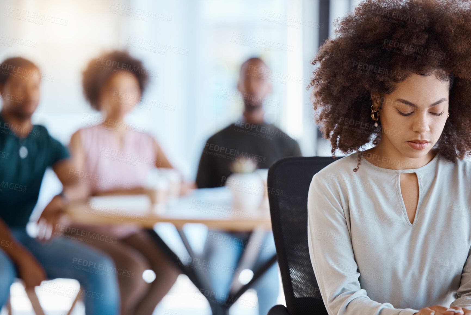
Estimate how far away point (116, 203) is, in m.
4.244
